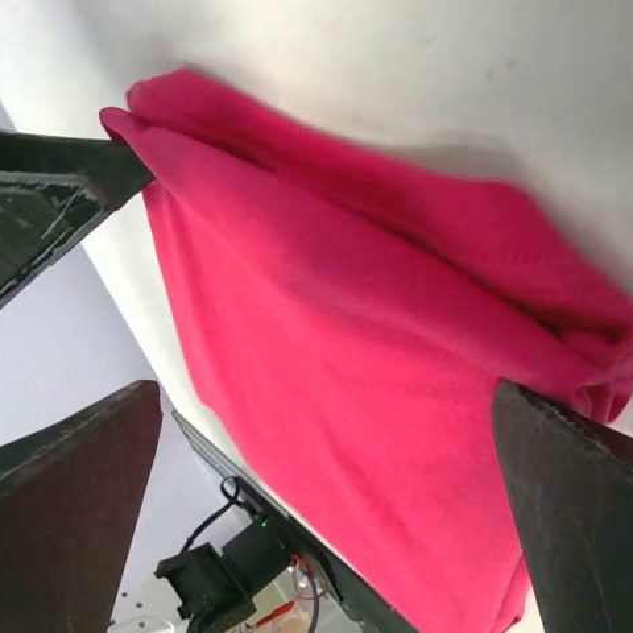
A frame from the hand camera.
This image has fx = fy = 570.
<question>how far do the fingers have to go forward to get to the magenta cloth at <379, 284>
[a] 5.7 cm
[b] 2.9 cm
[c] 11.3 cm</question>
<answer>b</answer>
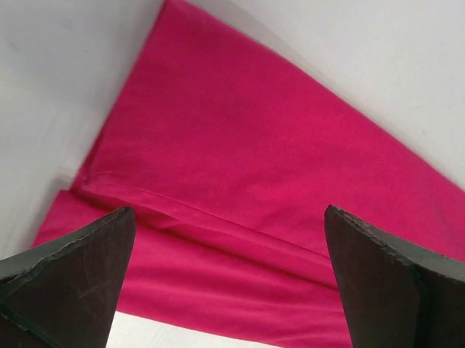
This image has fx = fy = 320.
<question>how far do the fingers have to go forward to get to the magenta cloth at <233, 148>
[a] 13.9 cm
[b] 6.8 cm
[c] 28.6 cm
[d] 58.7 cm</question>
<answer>b</answer>
